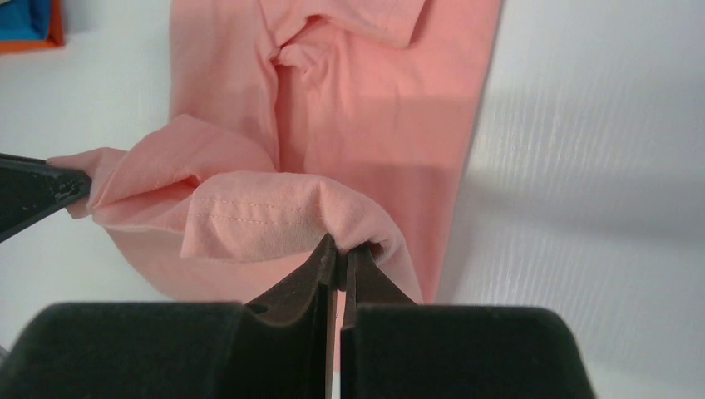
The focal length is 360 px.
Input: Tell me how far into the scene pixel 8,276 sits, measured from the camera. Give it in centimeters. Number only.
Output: 48.1
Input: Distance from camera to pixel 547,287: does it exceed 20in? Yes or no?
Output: no
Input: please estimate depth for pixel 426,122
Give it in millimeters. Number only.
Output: 204
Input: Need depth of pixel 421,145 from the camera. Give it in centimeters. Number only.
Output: 20.7
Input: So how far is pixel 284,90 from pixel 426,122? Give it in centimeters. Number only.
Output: 9.9
